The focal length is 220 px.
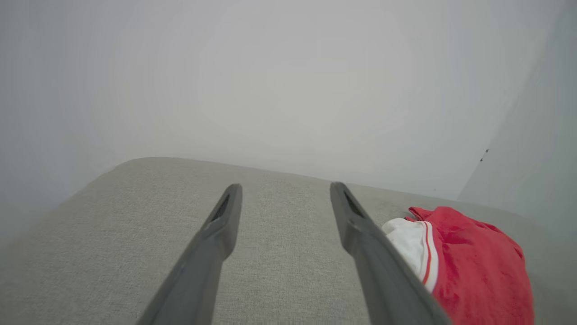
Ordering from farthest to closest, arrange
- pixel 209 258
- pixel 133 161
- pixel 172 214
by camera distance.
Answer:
pixel 133 161 → pixel 172 214 → pixel 209 258

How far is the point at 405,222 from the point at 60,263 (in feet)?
1.39

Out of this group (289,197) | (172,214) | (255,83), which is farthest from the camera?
(255,83)

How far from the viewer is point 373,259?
67mm

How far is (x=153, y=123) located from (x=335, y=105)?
0.52 meters

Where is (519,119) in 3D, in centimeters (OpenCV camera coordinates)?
(81.3, -18.9, 73.6)

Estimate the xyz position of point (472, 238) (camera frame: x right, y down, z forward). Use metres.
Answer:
(0.230, 0.081, 0.267)

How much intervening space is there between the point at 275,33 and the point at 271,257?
52.5cm

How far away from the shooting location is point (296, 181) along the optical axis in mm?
499

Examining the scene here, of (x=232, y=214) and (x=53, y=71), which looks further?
(x=53, y=71)

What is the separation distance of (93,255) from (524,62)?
1.08m

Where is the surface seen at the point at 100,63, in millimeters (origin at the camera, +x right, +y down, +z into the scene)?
(-488, -286, 551)

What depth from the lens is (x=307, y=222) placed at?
356mm

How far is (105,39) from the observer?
530mm

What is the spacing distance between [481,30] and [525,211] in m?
0.83

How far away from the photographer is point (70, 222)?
0.29m

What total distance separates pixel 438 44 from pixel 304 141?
44.9 cm

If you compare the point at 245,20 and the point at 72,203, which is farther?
the point at 245,20

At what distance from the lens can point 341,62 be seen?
0.58 meters

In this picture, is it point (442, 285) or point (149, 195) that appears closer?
point (442, 285)

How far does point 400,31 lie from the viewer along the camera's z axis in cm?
55.9

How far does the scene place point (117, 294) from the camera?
0.21 metres

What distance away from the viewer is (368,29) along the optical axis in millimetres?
551
